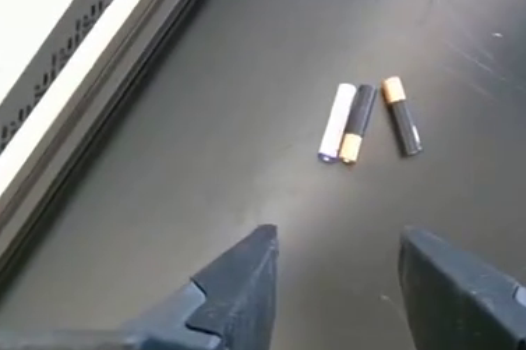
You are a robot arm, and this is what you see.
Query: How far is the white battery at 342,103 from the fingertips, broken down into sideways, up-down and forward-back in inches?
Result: right: 0.6 / up: 0.1 / forward: 6.2
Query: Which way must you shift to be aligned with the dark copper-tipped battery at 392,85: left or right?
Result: right
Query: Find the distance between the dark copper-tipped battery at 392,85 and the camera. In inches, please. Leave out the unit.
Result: 9.9
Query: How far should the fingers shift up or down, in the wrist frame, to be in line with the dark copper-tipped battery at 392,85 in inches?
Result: up: 0.6
